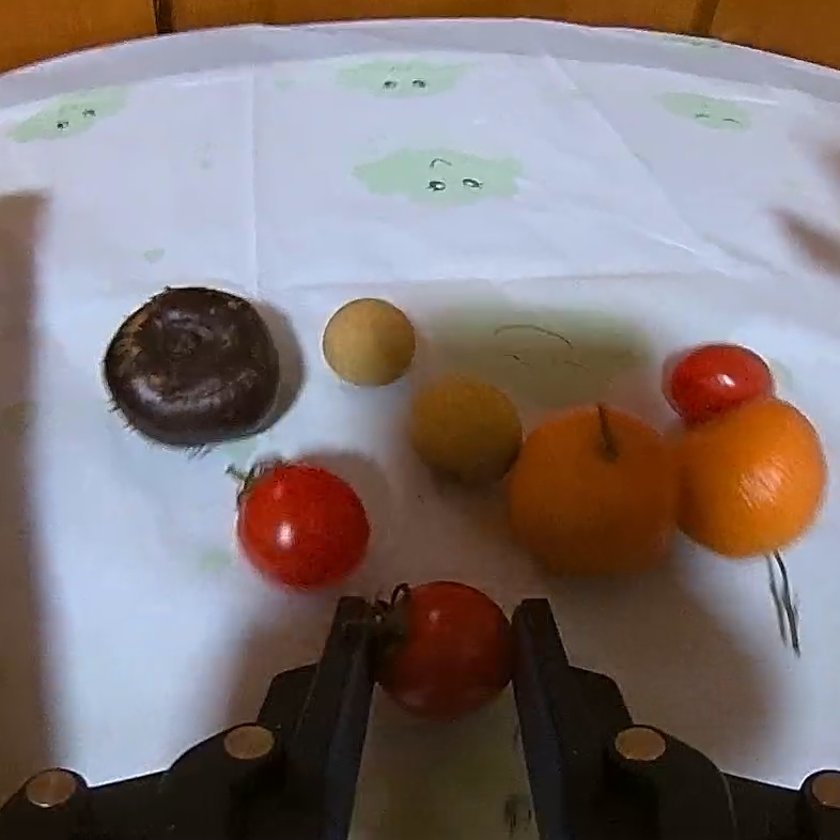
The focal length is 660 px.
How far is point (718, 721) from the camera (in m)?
0.134
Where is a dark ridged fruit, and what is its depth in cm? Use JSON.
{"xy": [189, 362], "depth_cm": 15.1}
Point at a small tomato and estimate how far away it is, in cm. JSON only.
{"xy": [716, 379], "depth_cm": 17.4}
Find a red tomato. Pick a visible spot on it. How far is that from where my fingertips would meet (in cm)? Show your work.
Where the fingertips would meet: at (438, 614), depth ≈ 13.1 cm
Red tomato: at (302, 525), depth ≈ 13.2 cm
Ahead = object depth − fingertip depth = 13.2 − 13.1 = 0.1 cm
Right of the fingertips ≈ -2.8 cm
Down from the fingertips ≈ -1.8 cm
Total distance = √(ahead² + right² + down²) = √(0.1² + (-2.8)² + (-1.8)²) = 3.3 cm
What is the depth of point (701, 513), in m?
0.146
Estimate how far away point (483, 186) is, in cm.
24.7
